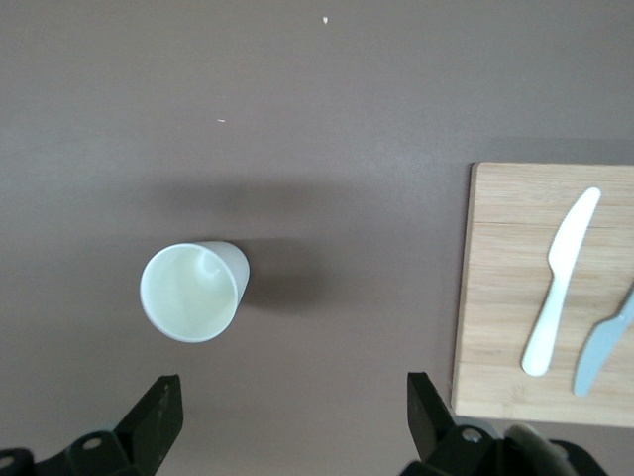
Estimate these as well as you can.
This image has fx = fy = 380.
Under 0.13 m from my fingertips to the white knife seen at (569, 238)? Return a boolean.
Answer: False
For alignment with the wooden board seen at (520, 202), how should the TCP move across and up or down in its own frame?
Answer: Right: 0.185 m, up: 0.072 m.
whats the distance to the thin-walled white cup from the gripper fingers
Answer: About 0.213 m.
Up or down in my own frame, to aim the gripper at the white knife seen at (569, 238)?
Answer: Up.
